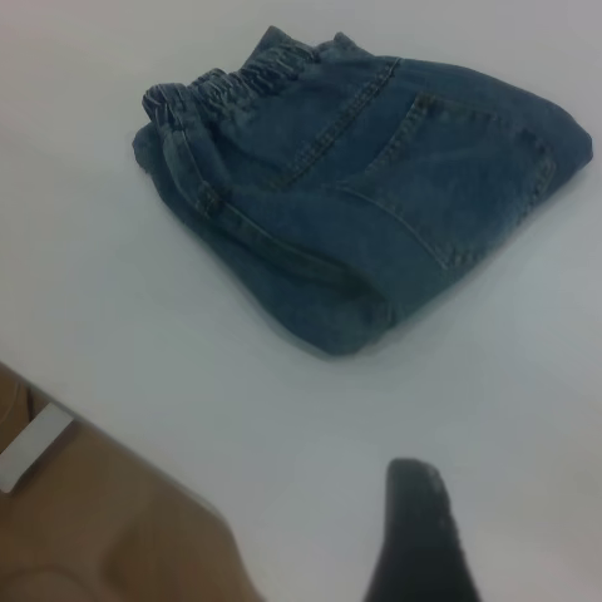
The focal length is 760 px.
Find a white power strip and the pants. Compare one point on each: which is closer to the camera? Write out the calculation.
White power strip: at (30, 448), depth ≈ 149.5 cm
Pants: at (370, 190), depth ≈ 49.8 cm
Depths: 49.8 < 149.5
Closer: pants
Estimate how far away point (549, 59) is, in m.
0.641
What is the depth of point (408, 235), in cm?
47.6
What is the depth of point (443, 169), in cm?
50.7
